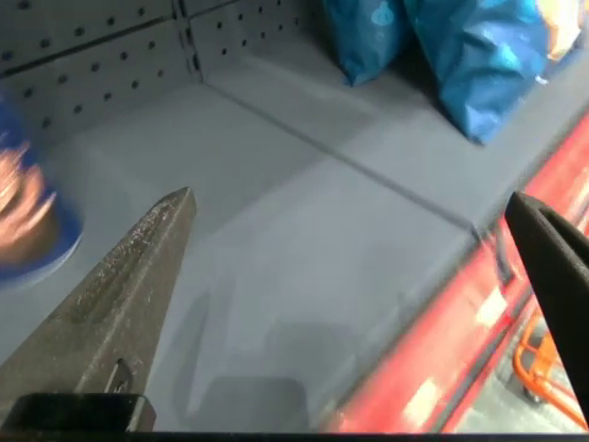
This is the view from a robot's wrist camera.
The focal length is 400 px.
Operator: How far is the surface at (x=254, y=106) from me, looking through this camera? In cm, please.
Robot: It's 32.1 centimetres away.
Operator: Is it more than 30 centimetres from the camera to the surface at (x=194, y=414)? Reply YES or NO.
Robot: NO
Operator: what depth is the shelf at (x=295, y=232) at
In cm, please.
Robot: 22.9 centimetres or so.
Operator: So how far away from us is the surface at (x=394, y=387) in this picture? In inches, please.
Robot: I'd estimate 7.2 inches.
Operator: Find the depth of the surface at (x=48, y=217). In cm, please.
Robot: The depth is 22.1 centimetres.
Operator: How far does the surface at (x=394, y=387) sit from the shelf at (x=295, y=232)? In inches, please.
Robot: I'd say 3.8 inches.
